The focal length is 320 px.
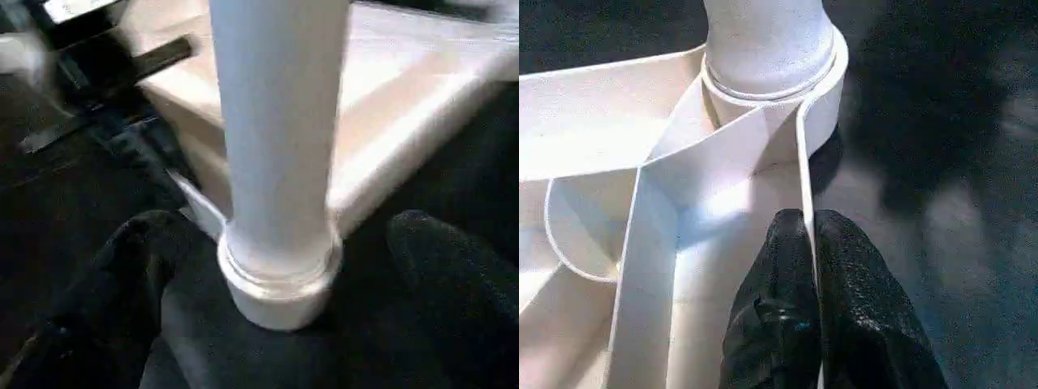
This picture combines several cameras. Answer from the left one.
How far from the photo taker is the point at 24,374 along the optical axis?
0.170 ft
